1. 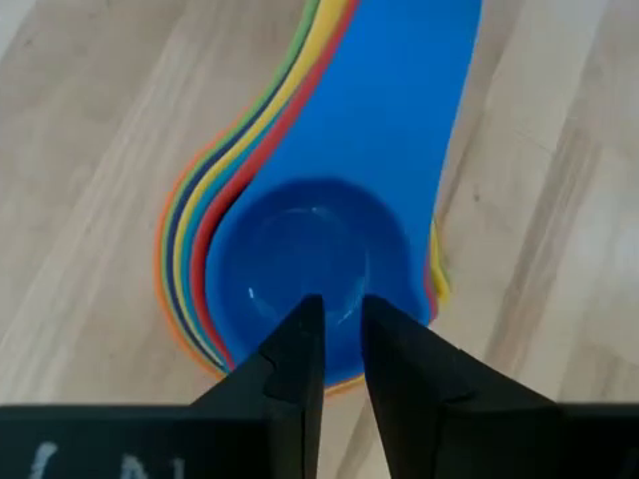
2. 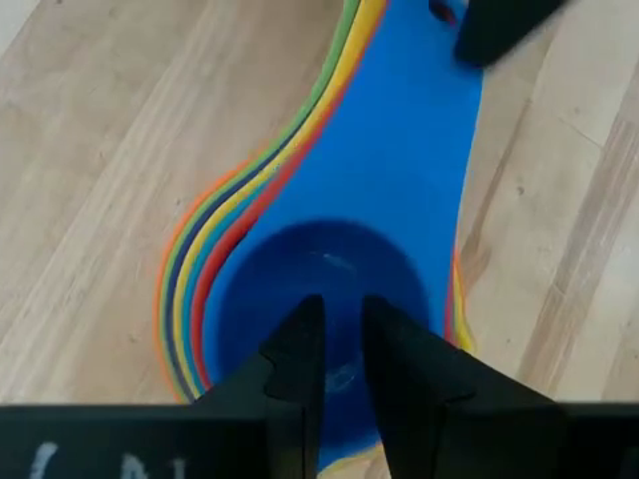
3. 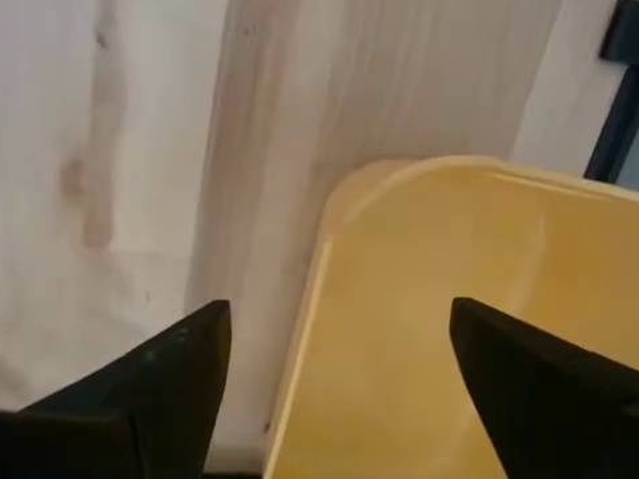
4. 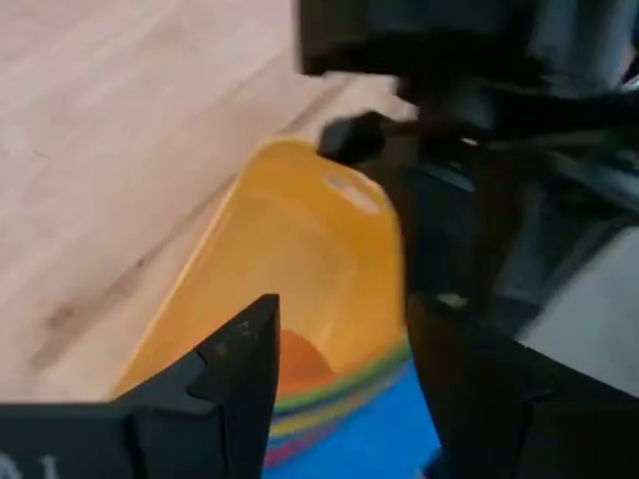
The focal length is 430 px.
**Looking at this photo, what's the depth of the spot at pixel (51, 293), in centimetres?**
The photo places the spot at pixel (51, 293) at a depth of 25.9 cm.

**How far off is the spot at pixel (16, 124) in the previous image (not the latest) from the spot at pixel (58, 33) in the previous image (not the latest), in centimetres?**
The estimated distance from the spot at pixel (16, 124) in the previous image (not the latest) to the spot at pixel (58, 33) in the previous image (not the latest) is 4.0 cm.

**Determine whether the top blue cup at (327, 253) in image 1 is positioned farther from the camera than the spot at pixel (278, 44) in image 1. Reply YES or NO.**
NO.

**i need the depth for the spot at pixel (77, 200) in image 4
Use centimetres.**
In camera coordinates, the spot at pixel (77, 200) in image 4 has a depth of 27.0 cm.

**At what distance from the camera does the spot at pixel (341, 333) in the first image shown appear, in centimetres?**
The photo places the spot at pixel (341, 333) in the first image shown at a depth of 11.1 cm.

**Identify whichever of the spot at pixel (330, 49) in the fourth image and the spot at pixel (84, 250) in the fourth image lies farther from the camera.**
Out of the spot at pixel (330, 49) in the fourth image and the spot at pixel (84, 250) in the fourth image, the one further from the camera is the spot at pixel (84, 250) in the fourth image.

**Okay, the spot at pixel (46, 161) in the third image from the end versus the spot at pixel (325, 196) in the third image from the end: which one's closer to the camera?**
Of the spot at pixel (325, 196) in the third image from the end and the spot at pixel (46, 161) in the third image from the end, the one nearer the lens is the spot at pixel (325, 196) in the third image from the end.

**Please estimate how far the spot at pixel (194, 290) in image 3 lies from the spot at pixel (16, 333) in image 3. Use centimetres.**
distance from the spot at pixel (194, 290) in image 3 to the spot at pixel (16, 333) in image 3 is roughly 8.7 cm

